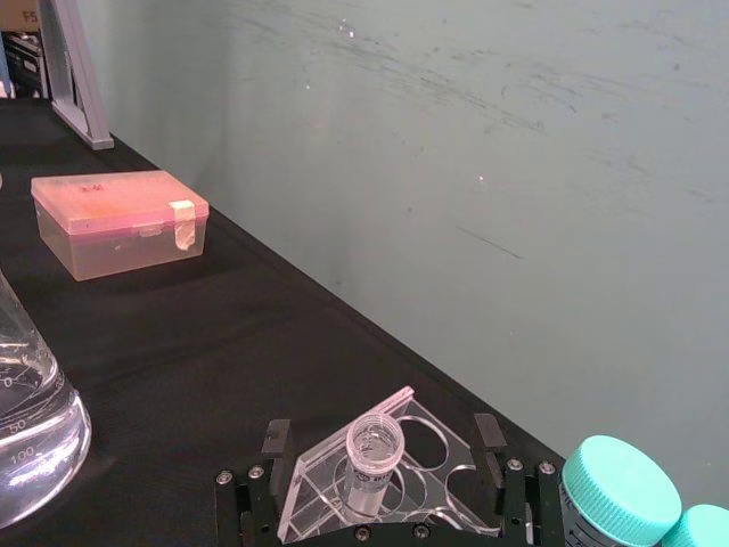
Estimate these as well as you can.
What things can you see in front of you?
I can see a lidded plastic box, a glass vessel of clear liquid, a clear rack with a tube in it, two capped containers and my gripper.

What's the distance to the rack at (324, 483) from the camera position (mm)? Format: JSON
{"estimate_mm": 179}

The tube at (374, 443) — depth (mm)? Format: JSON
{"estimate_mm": 143}

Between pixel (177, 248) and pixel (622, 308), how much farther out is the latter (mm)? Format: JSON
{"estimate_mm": 196}

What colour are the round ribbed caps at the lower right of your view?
The caps are turquoise.

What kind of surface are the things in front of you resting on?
They are on a black surface beside a scuffed grey wall.

